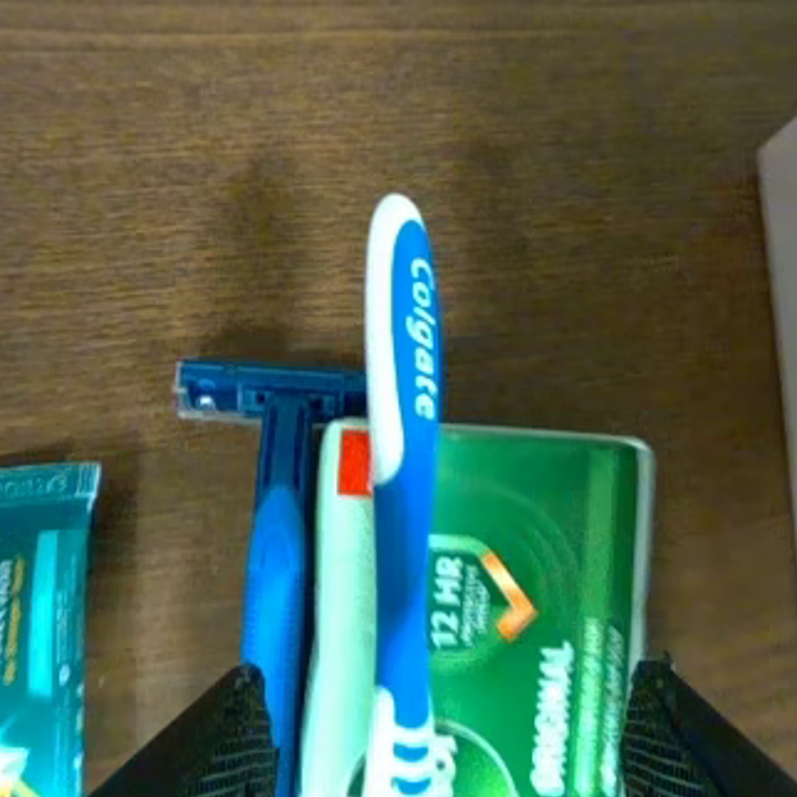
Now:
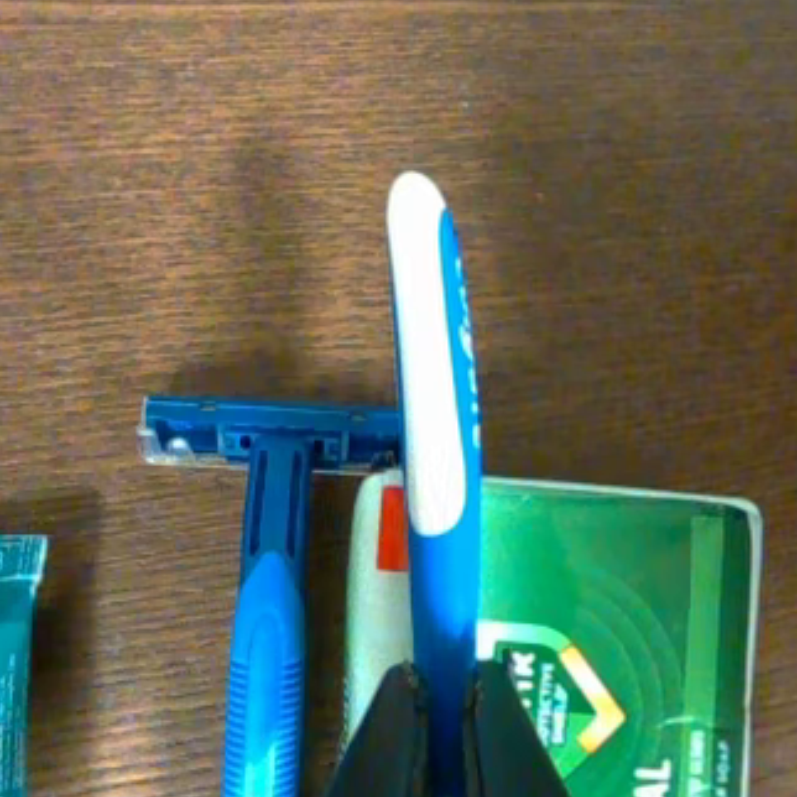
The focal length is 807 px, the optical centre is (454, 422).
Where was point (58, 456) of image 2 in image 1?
[106, 403]
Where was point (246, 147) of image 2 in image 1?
[259, 151]
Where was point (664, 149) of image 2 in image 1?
[607, 152]
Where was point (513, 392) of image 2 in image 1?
[479, 352]
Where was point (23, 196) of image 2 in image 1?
[77, 192]
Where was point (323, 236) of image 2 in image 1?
[322, 224]
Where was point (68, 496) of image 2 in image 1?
[114, 435]
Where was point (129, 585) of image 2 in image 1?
[164, 507]
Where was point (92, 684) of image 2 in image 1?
[134, 588]
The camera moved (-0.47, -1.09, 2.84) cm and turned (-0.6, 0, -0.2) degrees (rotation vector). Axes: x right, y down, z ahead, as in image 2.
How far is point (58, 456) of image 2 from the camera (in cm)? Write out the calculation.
Same point in image 1: (106, 403)
Lens distortion: small
Corrected for the turn = (106, 403) rotated by (0.6, 0, 0.2) degrees = (106, 393)
Disparity in y = 393 − 456 = -63 px
Pixels from centre = 393 − 422 = -29 px
Depth = (focal length × move down − pixels from centre × move ahead) ÷ disparity = (807 × (-1.09) − (-29) × 2.84) ÷ (-63) = (-879.63 − (-82.36)) ÷ (-63) = -797.27 ÷ (-63) = 12.7 cm
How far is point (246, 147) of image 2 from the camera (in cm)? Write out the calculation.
Same point in image 1: (259, 151)
Lens distortion: small
Corrected for the turn = (259, 151) rotated by (0.6, 0, 0.2) degrees = (259, 141)
Disparity in x = 259 − 246 = 13 px
Pixels from centre = 259 − 454 = -195 px
Depth = (focal length × move right − pixels from centre × move ahead) ÷ disparity = (807 × (-0.47) − (-195) × 2.84) ÷ 13 = (-379.29 − (-553.8)) ÷ 13 = 174.51 ÷ 13 = 13.4 cm
